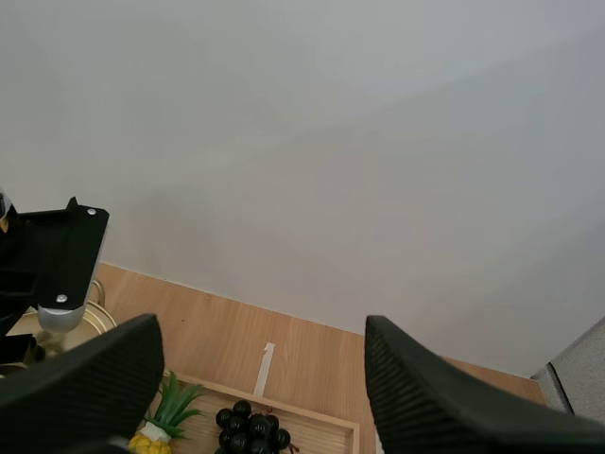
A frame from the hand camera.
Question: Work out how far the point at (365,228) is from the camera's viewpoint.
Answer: 45.1 cm

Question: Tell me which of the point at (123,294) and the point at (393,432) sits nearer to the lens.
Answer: The point at (393,432)

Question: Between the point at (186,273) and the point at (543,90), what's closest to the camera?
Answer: The point at (543,90)

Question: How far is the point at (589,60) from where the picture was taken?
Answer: 30.9 cm

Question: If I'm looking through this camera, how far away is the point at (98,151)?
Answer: 44.1 cm

